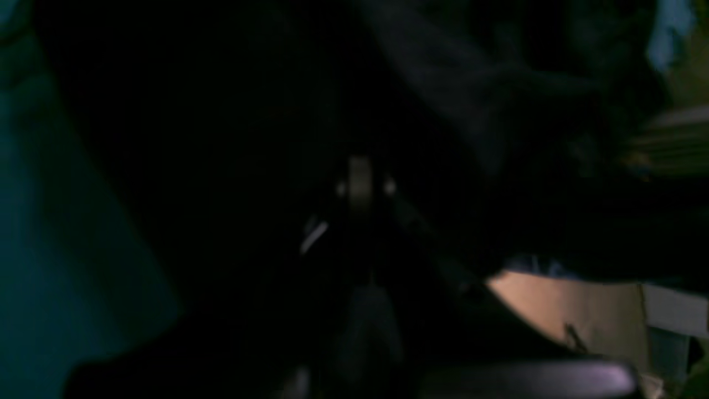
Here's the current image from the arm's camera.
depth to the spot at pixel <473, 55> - 0.175 m
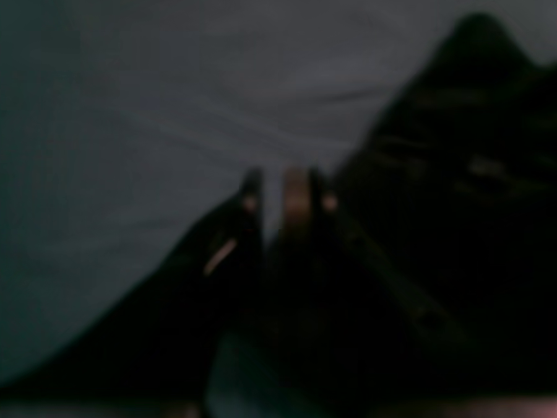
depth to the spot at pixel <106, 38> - 0.147 m
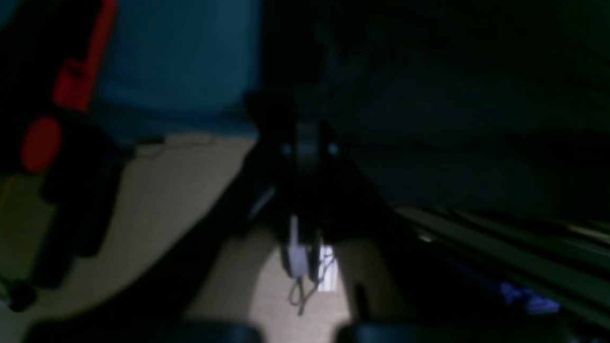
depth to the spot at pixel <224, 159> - 0.909 m
